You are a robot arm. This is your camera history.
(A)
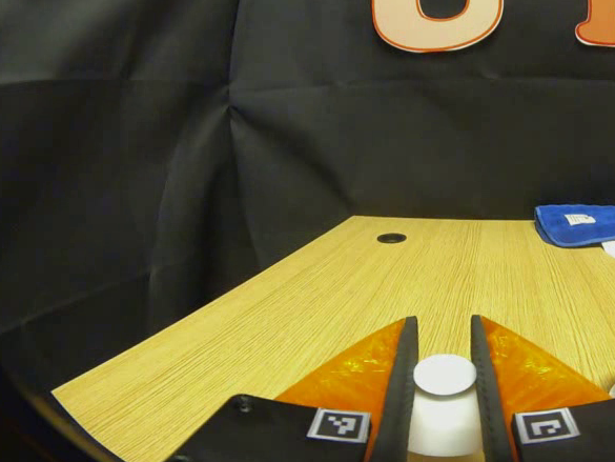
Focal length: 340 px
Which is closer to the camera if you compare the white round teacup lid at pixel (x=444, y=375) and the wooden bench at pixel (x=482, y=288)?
The white round teacup lid
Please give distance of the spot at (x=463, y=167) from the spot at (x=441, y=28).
Approx. 13.6 in
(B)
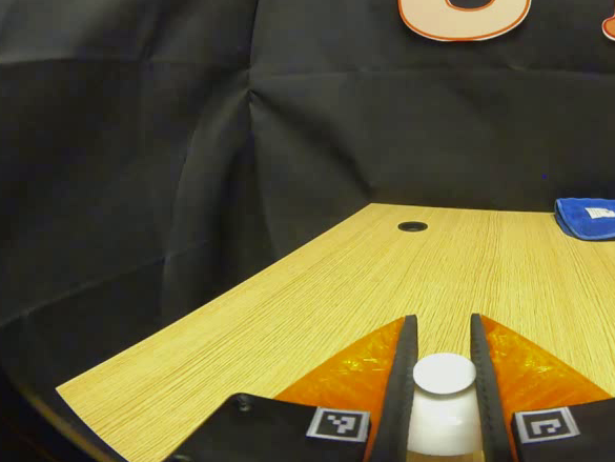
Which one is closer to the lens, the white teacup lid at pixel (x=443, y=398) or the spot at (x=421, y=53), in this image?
The white teacup lid at pixel (x=443, y=398)
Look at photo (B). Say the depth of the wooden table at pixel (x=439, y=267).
Approx. 17.7 in
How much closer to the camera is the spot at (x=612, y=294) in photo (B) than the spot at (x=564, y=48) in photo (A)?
4.6 in
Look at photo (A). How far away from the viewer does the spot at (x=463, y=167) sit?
Approx. 25.0 in
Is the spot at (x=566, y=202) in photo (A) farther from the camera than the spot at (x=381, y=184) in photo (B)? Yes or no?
No
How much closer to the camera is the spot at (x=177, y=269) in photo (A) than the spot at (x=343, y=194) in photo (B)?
5.7 in
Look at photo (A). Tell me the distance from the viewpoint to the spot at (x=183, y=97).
Approx. 24.0 in
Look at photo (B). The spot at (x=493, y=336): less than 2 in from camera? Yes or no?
No
